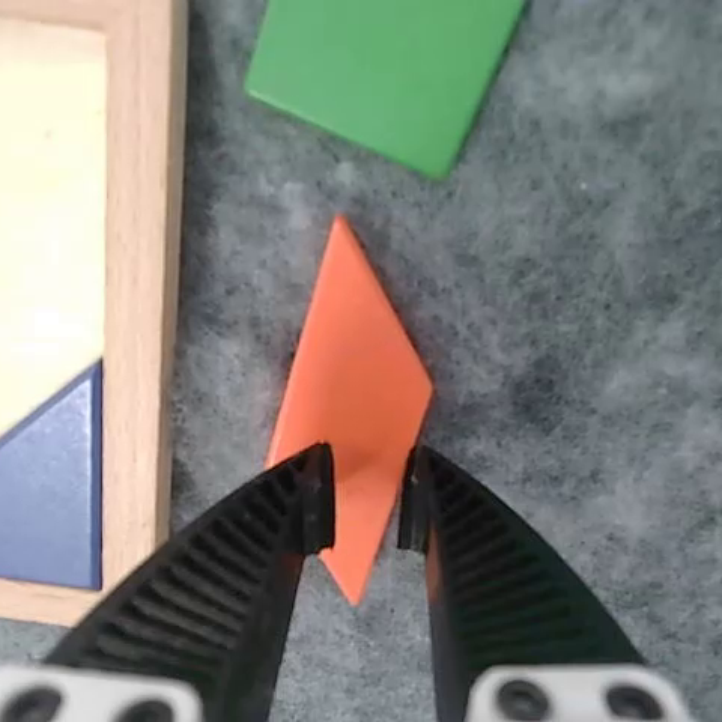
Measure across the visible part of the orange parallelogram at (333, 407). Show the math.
Real size ≈ 2.6 cm
Edge pixels: (284, 393), (419, 431)
Size in the image = √((419 − 284)² + (431 − 393)²) = 140 px
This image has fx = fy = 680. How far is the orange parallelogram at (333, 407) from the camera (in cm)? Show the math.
Distance from the camera = focal length × real size ÷ size in the image = 680 × 2.6 ÷ 140 = 12.6 cm
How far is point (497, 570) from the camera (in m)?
0.093
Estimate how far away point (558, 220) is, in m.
0.122
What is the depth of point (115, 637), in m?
0.083
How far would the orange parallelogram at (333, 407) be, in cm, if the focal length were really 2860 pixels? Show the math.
Distance from the camera = focal length × real size ÷ size in the image = 2860 × 2.6 ÷ 140 = 53.1 cm
